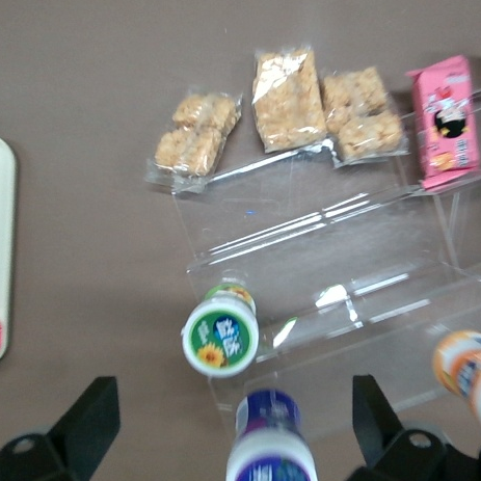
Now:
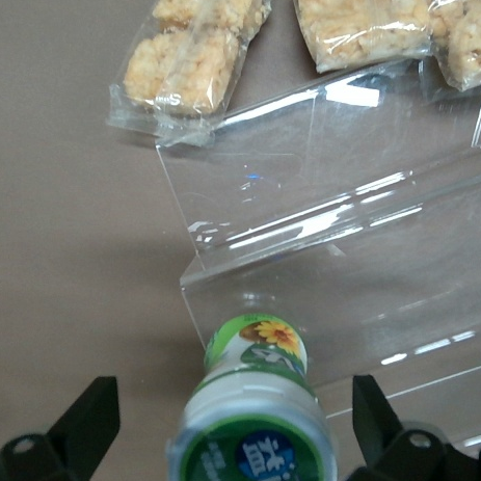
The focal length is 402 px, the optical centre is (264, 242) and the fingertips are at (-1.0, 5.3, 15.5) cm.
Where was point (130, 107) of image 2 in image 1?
[158, 171]
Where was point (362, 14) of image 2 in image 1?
[290, 121]
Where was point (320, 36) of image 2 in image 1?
[266, 134]
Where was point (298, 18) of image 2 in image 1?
[256, 121]
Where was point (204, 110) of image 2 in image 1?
[201, 174]
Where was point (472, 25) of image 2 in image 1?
[348, 129]
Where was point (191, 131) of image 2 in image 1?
[193, 184]
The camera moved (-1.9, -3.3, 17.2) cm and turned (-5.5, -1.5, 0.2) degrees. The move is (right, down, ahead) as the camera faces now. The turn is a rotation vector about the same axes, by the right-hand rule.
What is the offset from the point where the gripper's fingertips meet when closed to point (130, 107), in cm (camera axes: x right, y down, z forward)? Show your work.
Same point in image 1: (158, 171)
Lens distortion: small
With the camera's turn undone = (158, 171) rotated by (5.5, 1.5, -0.2) degrees = (167, 131)
Shift in x = 167 - 130 = 37 px
Pixels from centre = 167 - 264 = -97 px
Depth = (focal length * move right - pixels from centre * move ahead) / shift = (402 * (-1.9) - (-97) * 17.2) / 37 = (-763.8 - (-1668.4)) / 37 = 904.6 / 37 = 24.4 cm
Right of the camera = (x - centre x) * depth / focal length = (130 - 264) * 24.4 / 402 = -8.1 cm
Down from the camera = (y - centre y) * depth / focal length = (107 - 242) * 24.4 / 402 = -8.2 cm
Offset = (right, down, depth) - fingertips = (-8.1, -8.2, 24.4) - (-1.0, 5.3, 15.5) = (-7.1, -13.5, 8.9) cm
Would closing now pinch that exact spot? no
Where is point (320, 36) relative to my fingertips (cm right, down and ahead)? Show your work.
Same point in image 1: (266, 134)
Lens distortion: small
With the camera's turn undone = (266, 134) rotated by (5.5, 1.5, -0.2) degrees = (276, 91)
Shift in y = 91 - 36 = 55 px
Pixels from centre = 91 - 242 = -151 px
Depth = (focal length * move down - pixels from centre * move ahead) / shift = (402 * (-3.3) - (-151) * 17.2) / 55 = (-1326.6 - (-2597.2)) / 55 = 1270.6 / 55 = 23.1 cm
Right of the camera: about 3.3 cm
Down from the camera: about -12.0 cm
Offset = (right, down, depth) - fingertips = (3.3, -12.0, 23.1) - (-1.0, 5.3, 15.5) = (4.3, -17.3, 7.6) cm
Would closing now pinch that exact spot? no
